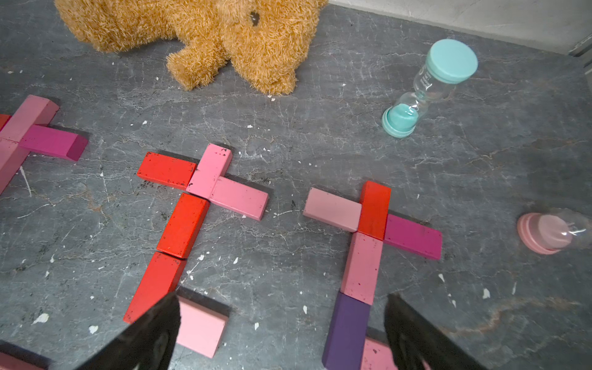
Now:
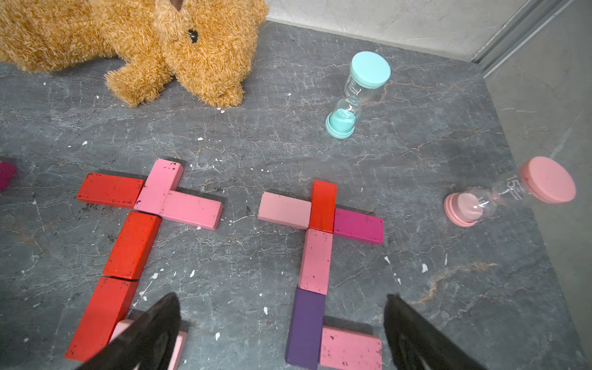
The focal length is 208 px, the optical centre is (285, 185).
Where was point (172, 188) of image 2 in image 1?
[221, 174]
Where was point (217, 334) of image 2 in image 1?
[256, 324]
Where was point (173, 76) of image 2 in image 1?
[228, 60]
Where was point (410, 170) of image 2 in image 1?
[478, 180]
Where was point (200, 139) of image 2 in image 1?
[249, 126]
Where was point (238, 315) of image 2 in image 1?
[277, 309]
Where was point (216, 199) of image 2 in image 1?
[263, 189]
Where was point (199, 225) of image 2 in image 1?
[245, 214]
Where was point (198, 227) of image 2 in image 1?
[243, 215]
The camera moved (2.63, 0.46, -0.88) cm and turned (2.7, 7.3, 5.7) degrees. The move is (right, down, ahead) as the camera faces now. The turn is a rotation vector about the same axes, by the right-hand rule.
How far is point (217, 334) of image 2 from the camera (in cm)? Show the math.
Match in image 1: (256, 324)
Lens distortion: small, but non-square pixels can throw off triangulation
Depth by eye ≈ 20.4 cm
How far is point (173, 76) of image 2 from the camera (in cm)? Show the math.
Match in image 1: (228, 60)
Lens distortion: small, but non-square pixels can throw off triangulation
Depth by eye ≈ 30.2 cm
